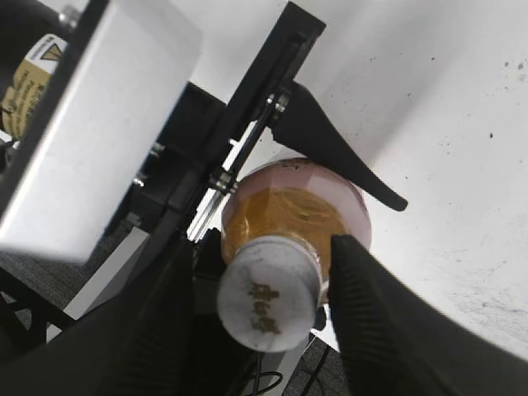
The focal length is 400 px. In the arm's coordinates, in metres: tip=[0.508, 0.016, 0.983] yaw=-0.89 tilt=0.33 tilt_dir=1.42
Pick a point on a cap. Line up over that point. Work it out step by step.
Cap: pixel (268, 301)
Where the gripper would land: (261, 267)
Offset right in the image ≈ 0.003 m
Offset up in the image ≈ -0.009 m
Image right, in the arm's axes = (cos(yaw), sin(yaw)) = (cos(-0.89), sin(-0.89)) = (0.629, -0.777)
Image up, in the arm's axes = (-sin(yaw), cos(yaw)) = (0.777, 0.629)
Move = offset right × image right + offset up × image up = 0.003 × (0.629, -0.777) + (-0.009) × (0.777, 0.629) = (-0.005, -0.008) m
Goal = tip + move = (0.508, 0.016) + (-0.005, -0.008) = (0.503, 0.008) m
Length of the move = √((-0.005)² + (-0.008)²) = 0.009 m
Lined up to begin with (within 0.02 m)? 0.009 < 0.02, so yes
